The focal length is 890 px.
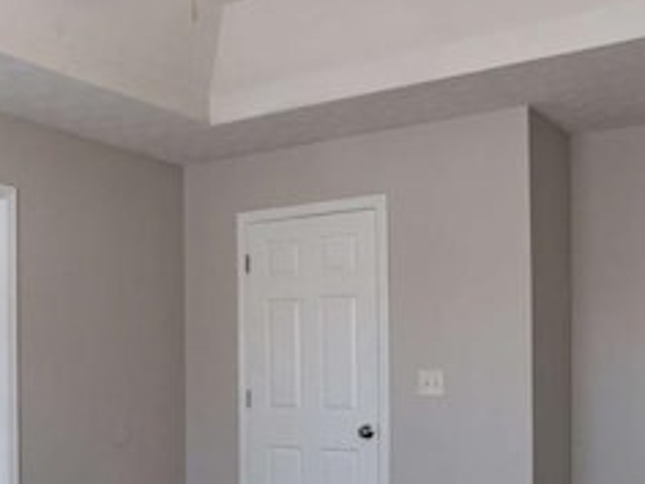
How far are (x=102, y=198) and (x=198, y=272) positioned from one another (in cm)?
82

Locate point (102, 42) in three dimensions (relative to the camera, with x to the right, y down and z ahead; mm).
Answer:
(-929, -832, 3763)

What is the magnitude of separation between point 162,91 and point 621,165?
236 centimetres

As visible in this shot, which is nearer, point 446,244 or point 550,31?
point 550,31

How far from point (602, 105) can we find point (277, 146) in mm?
1571

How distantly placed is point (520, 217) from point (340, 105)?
3.21 feet

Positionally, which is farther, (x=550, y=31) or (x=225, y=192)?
(x=225, y=192)

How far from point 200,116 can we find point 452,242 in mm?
1362

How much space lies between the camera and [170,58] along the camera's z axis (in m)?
4.15

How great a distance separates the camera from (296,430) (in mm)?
4863

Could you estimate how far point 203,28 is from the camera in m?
4.23

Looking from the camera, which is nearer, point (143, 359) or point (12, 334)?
point (12, 334)

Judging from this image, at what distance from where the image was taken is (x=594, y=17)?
3.73 metres

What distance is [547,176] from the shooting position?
15.5 feet

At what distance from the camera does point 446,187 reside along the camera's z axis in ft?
15.1

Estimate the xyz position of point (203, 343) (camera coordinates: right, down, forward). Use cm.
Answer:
(-70, 59, 516)

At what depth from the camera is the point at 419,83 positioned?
4073 millimetres

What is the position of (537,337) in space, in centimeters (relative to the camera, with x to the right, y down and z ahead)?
(97, 46, 442)

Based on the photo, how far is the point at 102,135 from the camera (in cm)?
453

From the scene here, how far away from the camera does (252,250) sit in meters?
5.09

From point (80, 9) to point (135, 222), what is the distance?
5.02 ft
